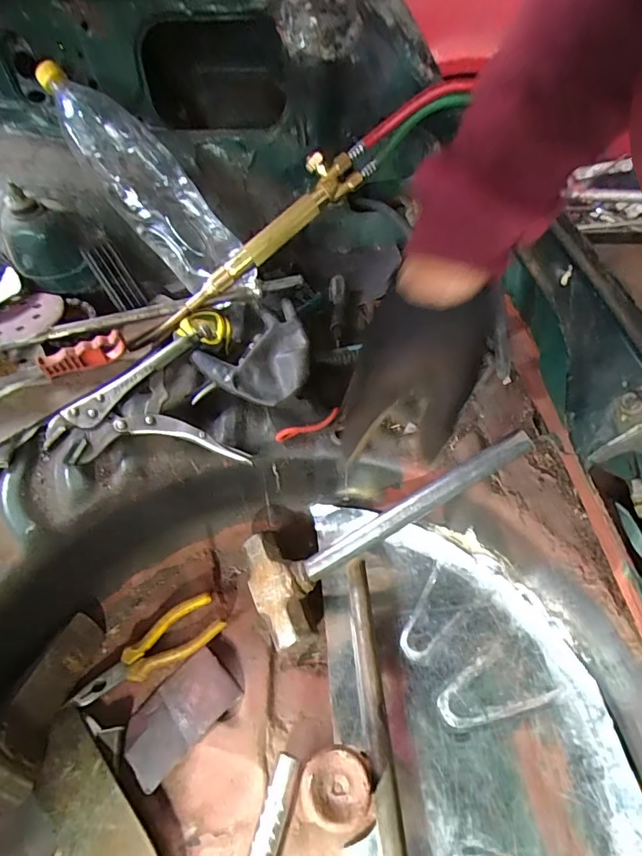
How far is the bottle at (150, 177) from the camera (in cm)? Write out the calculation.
Edges: (49, 60), (215, 272)
Real span across the line of sight ≈ 35.5 cm
Span in the image = √((215 − 49)² + (272 − 60)²) = 269 px
Focal length ≈ 480 px
Distance from the camera = focal length × real span ÷ span in the image = 480 × 35.5 ÷ 269 = 63.3 cm
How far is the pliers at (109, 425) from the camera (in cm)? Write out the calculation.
Edges: (44, 450), (236, 449)
Real span across the line of sight ≈ 20.9 cm
Span in the image = √((236 − 44)² + (450 − 449)²) = 192 px
Distance from the camera = focal length × real span ÷ span in the image = 480 × 20.9 ÷ 192 = 52.2 cm
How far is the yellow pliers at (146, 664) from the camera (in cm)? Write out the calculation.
Edges: (74, 695), (212, 602)
Real span across the line of sight ≈ 17.4 cm
Span in the image = √((212 − 74)² + (695 − 602)²) = 166 px
Distance from the camera = focal length × real span ÷ span in the image = 480 × 17.4 ÷ 166 = 50.3 cm
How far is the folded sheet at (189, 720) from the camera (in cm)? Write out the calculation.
Edges: (226, 666), (130, 767)
Real span across the line of sight ≈ 13.8 cm
Span in the image = √((226 − 130)² + (767 − 666)²) = 139 px
Distance from the camera = focal length × real span ÷ span in the image = 480 × 13.8 ÷ 139 = 47.7 cm
